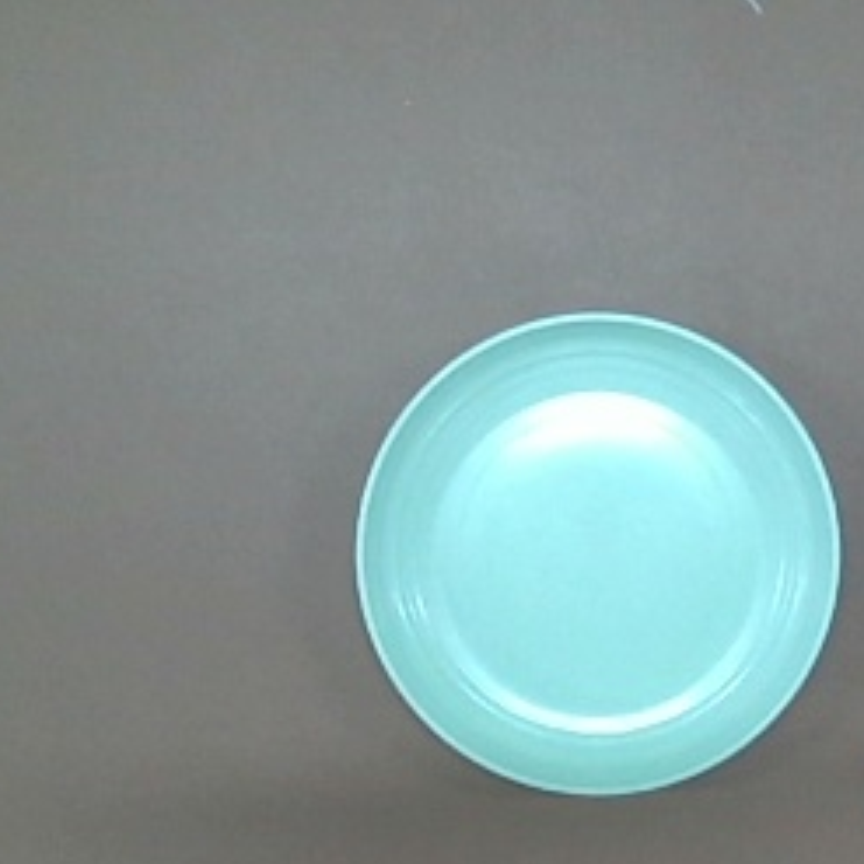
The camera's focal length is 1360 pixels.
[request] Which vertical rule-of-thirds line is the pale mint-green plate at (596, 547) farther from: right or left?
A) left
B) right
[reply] A)
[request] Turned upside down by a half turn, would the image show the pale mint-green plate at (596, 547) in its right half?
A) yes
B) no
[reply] B)
